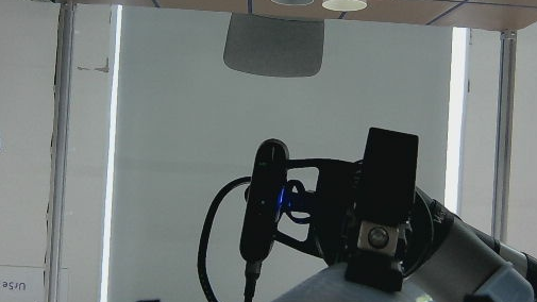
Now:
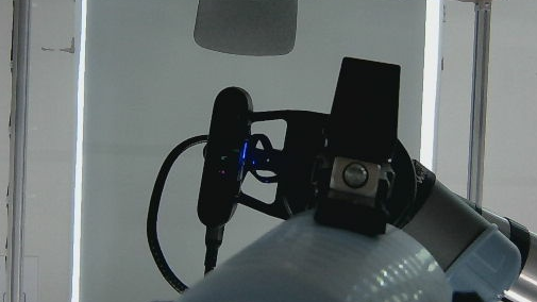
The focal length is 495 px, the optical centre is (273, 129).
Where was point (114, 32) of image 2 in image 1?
[146, 52]
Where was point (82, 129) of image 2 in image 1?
[114, 145]
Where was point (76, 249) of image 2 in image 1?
[105, 262]
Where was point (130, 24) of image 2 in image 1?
[162, 45]
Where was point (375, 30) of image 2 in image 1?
[402, 52]
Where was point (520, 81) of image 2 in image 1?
out of view
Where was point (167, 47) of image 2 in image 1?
[197, 67]
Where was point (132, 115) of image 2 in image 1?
[162, 133]
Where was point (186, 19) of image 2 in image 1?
[216, 41]
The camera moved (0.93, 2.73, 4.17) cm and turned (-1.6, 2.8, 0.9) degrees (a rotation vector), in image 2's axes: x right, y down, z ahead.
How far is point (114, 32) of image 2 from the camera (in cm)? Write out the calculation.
Same point in image 1: (146, 52)
Lens distortion: small
Without the rotation = (146, 52) rotated by (1.6, -2.8, -0.9) degrees = (118, 39)
Parallax in y = 39 − 32 = 7 px, too small to triangulate
Depth ≈ 236.0 cm
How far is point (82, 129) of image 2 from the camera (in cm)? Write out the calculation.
Same point in image 1: (114, 145)
Lens distortion: small
Without the rotation = (114, 145) rotated by (1.6, -2.8, -0.9) degrees = (87, 134)
Parallax in x = 87 − 82 = 5 px, too small to triangulate
Depth ≈ 236.3 cm
